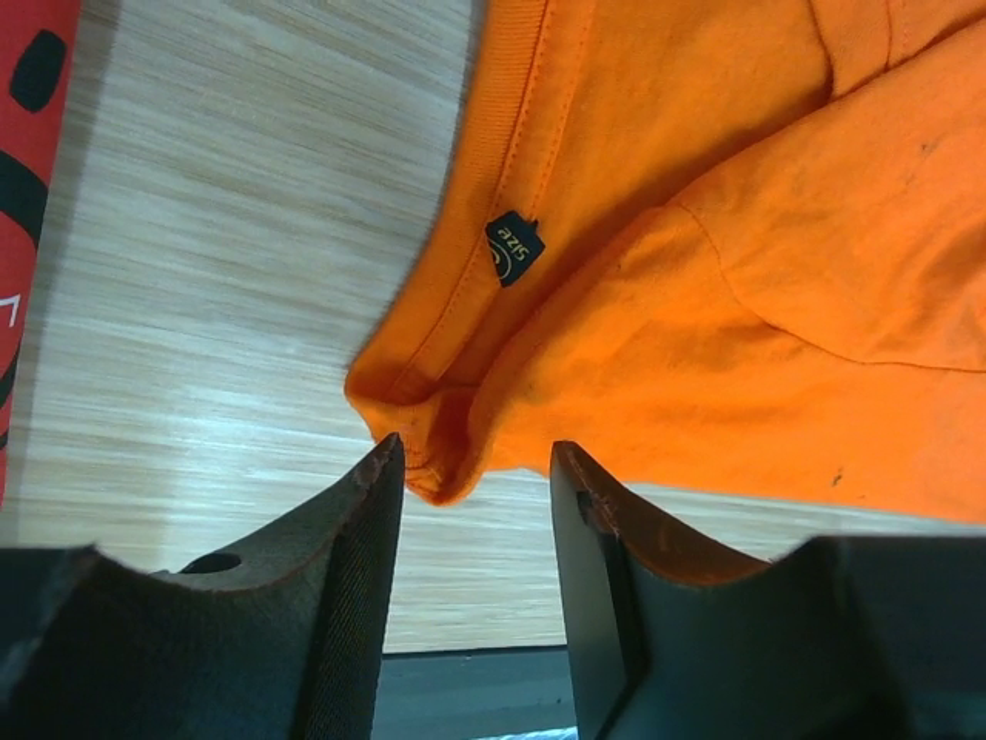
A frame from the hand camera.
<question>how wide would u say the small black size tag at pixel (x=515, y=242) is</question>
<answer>Around 1.2 cm.</answer>
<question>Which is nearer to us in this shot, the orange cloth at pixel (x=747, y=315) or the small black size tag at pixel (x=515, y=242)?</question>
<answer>The small black size tag.</answer>
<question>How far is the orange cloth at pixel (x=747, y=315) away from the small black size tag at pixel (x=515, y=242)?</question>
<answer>Around 8.7 cm.</answer>
